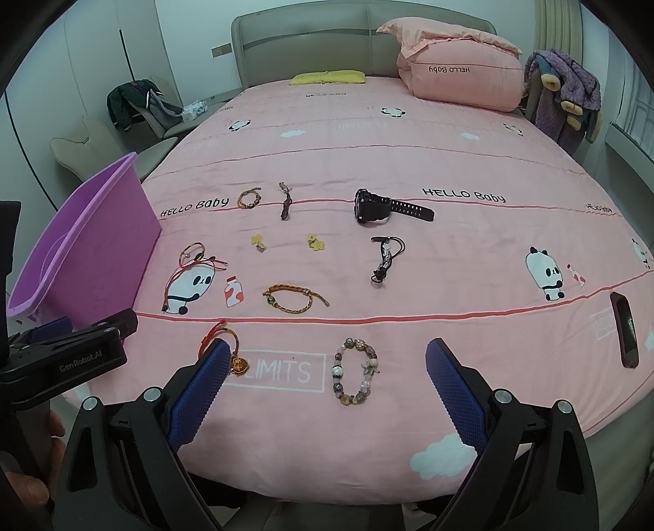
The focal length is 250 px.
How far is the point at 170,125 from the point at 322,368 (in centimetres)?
169.7

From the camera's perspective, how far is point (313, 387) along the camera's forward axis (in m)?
0.256

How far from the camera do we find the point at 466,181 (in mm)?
469

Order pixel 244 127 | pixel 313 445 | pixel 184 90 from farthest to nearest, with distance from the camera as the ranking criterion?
pixel 184 90, pixel 244 127, pixel 313 445

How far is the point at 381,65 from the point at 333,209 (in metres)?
1.593

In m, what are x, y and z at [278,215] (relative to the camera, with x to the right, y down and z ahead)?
(-0.091, -0.114, 0.434)

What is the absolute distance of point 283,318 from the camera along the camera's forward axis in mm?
308

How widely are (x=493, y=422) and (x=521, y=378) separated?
0.260 metres

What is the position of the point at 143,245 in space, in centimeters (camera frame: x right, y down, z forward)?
(-35.6, -6.4, 38.3)

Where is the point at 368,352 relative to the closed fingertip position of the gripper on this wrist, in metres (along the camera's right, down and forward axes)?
(0.043, 0.046, 0.143)

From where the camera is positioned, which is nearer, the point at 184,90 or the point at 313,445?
the point at 313,445

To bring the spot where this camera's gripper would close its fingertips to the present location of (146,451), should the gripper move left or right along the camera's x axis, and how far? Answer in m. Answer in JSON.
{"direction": "left", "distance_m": 0.050}

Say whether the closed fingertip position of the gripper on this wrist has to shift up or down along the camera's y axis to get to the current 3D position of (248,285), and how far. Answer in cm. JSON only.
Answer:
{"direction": "up", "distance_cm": 2.7}

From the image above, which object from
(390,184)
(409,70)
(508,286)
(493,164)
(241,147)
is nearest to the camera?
(508,286)

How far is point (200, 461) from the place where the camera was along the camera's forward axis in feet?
0.672

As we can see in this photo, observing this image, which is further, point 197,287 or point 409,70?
point 409,70

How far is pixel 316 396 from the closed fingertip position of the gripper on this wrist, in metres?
0.151

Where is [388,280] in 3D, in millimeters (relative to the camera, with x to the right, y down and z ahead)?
(79, 2, 328)

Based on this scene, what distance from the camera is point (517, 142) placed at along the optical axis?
2.120 feet

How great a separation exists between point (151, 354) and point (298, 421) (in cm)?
23.5

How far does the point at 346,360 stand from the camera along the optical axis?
27.1cm

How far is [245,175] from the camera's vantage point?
1.773 feet

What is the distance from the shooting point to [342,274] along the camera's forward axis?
341 millimetres

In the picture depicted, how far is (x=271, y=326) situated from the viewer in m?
0.303

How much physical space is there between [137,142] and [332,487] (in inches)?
80.68

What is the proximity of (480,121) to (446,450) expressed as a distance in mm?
1124

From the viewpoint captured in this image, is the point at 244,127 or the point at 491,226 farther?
the point at 244,127
